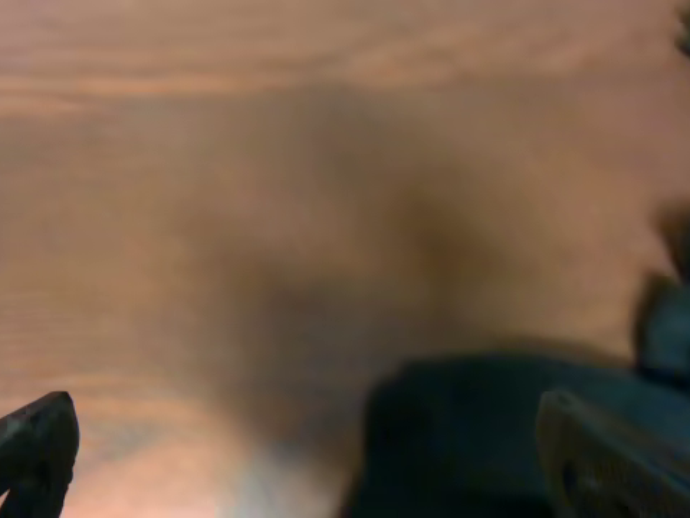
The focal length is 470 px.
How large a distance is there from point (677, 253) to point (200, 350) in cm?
23.7

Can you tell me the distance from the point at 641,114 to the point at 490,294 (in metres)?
0.147

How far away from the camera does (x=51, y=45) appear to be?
0.870 ft

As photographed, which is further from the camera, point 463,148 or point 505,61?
point 505,61

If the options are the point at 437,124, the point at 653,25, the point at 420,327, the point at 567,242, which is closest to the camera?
the point at 420,327

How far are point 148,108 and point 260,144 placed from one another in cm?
6.9

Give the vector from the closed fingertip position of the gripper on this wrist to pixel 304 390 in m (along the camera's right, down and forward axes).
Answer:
(-0.009, 0.024, 0.111)

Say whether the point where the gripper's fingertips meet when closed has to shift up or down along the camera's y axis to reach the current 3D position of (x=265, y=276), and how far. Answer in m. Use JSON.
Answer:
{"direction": "up", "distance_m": 0.026}

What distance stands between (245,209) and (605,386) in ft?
0.611

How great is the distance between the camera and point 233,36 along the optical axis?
277 mm

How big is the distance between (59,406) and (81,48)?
261 mm

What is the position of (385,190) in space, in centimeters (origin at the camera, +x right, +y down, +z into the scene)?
(2.1, -3.5, 24.6)

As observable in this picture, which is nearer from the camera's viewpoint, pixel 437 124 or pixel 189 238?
pixel 189 238

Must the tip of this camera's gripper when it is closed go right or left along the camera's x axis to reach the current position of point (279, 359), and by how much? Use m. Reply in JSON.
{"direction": "left", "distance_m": 0.021}

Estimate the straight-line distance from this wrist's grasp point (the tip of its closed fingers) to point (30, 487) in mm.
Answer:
51

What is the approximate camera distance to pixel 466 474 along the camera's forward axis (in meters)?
0.199

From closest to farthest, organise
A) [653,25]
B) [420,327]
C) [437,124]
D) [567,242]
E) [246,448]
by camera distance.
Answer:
[246,448] < [420,327] < [567,242] < [437,124] < [653,25]

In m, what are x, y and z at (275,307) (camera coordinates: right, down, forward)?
(-0.033, 0.023, 0.218)

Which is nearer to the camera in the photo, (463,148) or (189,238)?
(189,238)

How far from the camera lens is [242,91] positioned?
26.3cm

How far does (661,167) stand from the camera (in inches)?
10.43

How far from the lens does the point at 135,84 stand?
0.259 m

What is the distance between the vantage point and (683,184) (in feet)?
0.858

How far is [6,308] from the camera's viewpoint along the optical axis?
0.206 m

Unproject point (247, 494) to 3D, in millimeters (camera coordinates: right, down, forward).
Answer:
(-40, 96, 188)

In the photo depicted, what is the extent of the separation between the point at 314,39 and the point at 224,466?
24.0 centimetres

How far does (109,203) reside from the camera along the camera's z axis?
0.755 ft
